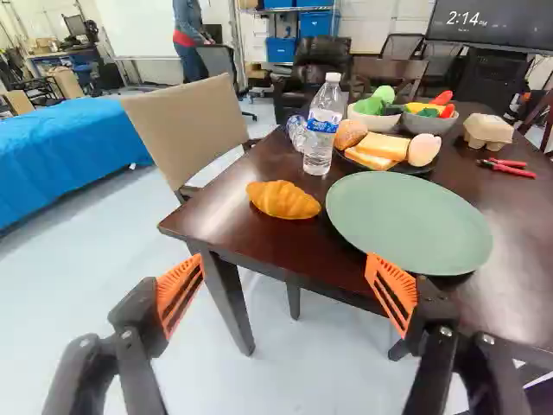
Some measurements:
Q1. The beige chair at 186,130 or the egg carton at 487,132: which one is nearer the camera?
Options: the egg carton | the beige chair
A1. the egg carton

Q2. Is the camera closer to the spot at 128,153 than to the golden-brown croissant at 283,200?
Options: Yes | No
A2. No

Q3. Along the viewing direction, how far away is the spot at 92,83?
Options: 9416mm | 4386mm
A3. 4386mm

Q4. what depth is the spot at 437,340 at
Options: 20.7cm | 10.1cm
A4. 10.1cm

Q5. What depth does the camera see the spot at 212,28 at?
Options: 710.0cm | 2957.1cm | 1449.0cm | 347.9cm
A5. 347.9cm

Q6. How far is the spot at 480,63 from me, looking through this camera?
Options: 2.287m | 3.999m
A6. 2.287m

